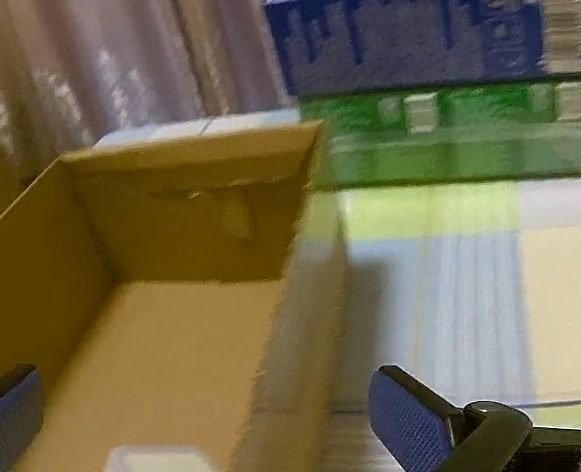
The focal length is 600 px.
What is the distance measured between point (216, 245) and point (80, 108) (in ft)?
4.799

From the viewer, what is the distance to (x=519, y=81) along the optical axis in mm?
474

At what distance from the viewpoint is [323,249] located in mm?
355

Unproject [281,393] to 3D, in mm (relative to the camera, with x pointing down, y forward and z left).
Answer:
(65, 246, 3)

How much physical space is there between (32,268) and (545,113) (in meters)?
0.429

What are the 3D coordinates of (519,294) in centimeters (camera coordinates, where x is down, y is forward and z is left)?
(4.1, 41.5, -16.5)

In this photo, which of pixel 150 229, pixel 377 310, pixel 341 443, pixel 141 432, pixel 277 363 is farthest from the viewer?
pixel 150 229

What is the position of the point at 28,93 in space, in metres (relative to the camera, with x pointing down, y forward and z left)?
(-0.443, 1.726, 0.800)

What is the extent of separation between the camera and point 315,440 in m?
0.318

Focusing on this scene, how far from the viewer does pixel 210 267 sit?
484 millimetres

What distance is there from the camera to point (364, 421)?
0.356 m

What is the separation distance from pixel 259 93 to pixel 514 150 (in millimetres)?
1174

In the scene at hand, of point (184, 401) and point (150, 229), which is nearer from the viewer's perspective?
point (184, 401)

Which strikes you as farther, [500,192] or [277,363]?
[500,192]

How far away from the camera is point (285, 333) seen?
0.840 feet

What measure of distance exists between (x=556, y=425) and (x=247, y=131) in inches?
10.77

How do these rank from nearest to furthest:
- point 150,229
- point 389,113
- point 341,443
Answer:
point 341,443 < point 150,229 < point 389,113

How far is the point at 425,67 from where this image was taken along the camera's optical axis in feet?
1.590

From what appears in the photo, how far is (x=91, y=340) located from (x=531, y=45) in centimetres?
42.5

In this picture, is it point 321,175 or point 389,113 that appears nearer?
point 321,175

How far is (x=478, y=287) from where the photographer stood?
0.430 metres

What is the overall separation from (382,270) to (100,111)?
1484mm

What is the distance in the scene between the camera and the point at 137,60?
1.630 metres
